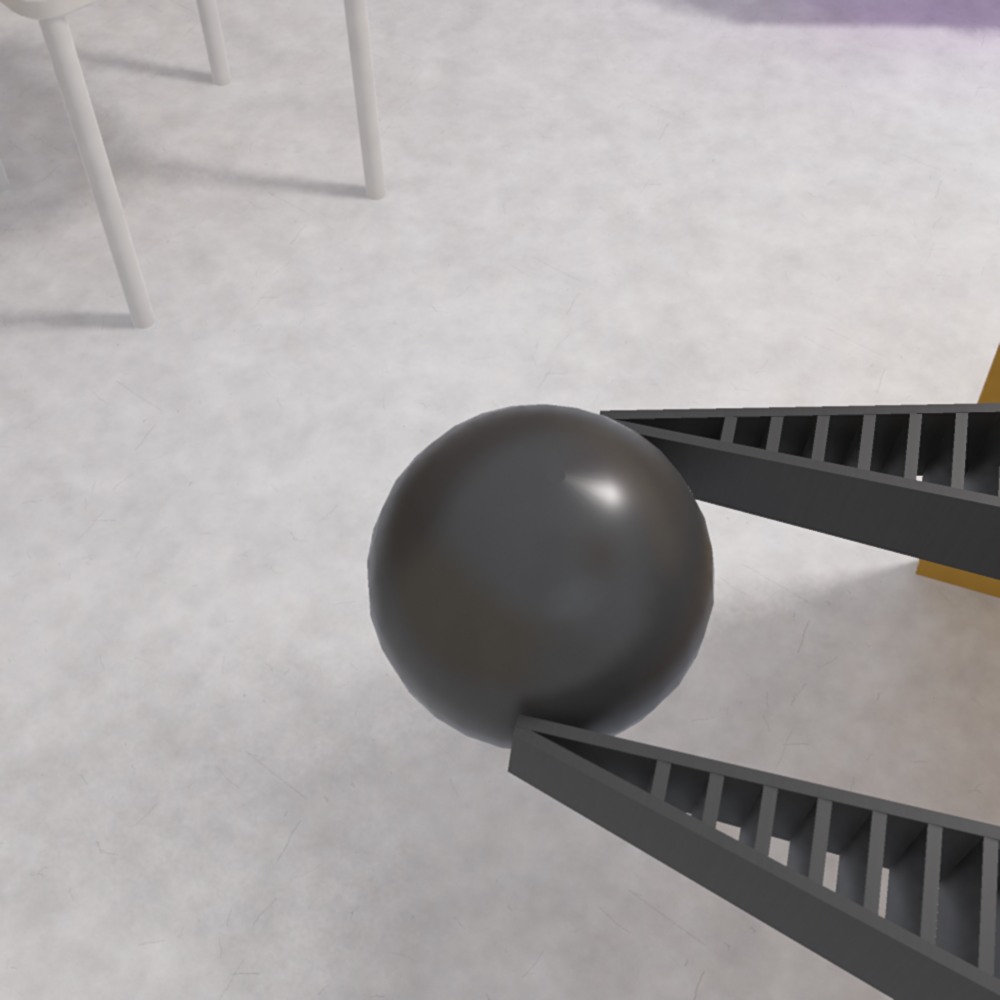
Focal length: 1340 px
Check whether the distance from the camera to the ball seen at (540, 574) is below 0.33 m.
yes

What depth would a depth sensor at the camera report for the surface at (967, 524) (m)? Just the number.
0.267

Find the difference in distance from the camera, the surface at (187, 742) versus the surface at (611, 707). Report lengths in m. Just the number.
1.089

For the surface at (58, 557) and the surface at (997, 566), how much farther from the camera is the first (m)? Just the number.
1.201

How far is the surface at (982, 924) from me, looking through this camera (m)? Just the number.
0.213

